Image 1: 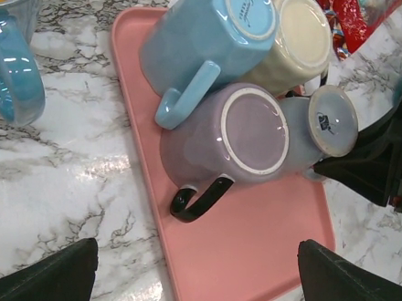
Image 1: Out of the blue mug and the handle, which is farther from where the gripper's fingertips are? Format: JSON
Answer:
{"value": "blue mug"}
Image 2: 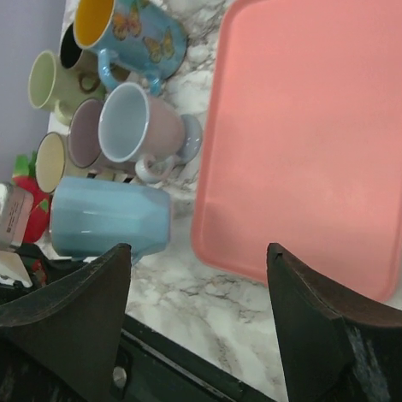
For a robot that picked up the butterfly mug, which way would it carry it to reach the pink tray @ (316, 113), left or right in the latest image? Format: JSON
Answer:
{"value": "right"}
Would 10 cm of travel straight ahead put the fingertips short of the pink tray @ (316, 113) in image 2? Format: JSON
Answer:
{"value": true}
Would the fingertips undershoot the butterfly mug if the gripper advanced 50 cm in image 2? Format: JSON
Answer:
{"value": false}
